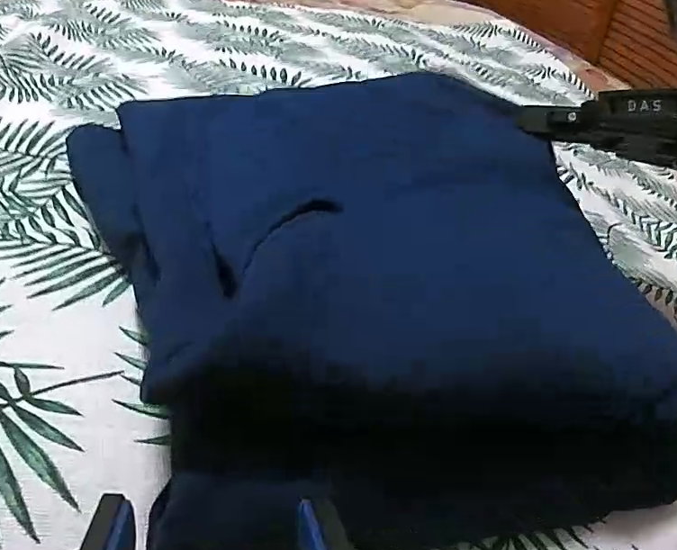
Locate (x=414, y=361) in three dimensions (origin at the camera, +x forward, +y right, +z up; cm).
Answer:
(13.7, 1.9, -2.1)

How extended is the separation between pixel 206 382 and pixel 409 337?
0.053 meters

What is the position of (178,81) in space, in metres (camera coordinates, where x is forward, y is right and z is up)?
(0.491, -0.143, 0.189)

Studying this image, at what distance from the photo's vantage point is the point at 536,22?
4.556 feet

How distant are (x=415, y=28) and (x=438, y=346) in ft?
3.156

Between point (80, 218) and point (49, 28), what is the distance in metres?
0.392

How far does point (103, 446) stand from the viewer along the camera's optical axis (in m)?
0.151

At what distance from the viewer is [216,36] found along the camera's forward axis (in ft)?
2.143

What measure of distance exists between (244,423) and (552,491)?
10.5 centimetres

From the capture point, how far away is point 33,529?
121 mm

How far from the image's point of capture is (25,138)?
0.340 m

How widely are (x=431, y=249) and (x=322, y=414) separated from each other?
0.237ft

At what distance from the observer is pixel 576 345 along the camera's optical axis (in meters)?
0.159

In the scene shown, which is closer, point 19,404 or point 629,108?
point 19,404

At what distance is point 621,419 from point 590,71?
0.941 meters

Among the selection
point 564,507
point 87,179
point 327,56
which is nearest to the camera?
point 564,507

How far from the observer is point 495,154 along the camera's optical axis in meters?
0.272

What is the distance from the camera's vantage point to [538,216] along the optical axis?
22.8 cm

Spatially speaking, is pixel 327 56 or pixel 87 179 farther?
pixel 327 56

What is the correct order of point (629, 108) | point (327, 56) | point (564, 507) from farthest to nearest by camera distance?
point (327, 56) > point (629, 108) > point (564, 507)

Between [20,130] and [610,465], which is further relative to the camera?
[20,130]

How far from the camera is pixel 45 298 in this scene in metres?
0.211

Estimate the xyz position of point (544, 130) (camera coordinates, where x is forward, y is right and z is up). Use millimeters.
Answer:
(316, 128, 90)
